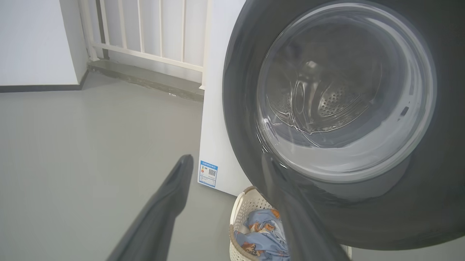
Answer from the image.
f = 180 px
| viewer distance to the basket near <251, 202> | 22in |
